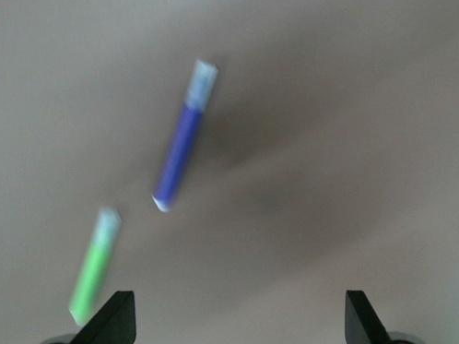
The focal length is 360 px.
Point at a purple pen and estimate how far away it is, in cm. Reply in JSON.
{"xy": [204, 74], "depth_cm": 27.8}
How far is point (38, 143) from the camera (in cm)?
29.0
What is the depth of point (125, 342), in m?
0.141
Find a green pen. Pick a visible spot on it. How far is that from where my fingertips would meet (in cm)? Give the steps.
Where the fingertips would meet: pixel (241, 298), depth ~ 16.4 cm
Green pen: pixel (100, 251), depth ~ 33.3 cm
Forward = object depth - fingertip depth = 33.3 - 16.4 = 16.9 cm
Right of the fingertips ~ -14.3 cm
Down from the fingertips ~ 2.0 cm
Total distance = sqrt(forward**2 + right**2 + down**2) = sqrt(16.9**2 + (-14.3)**2 + 2.0**2) = 22.2 cm
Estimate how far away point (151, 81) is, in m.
0.278
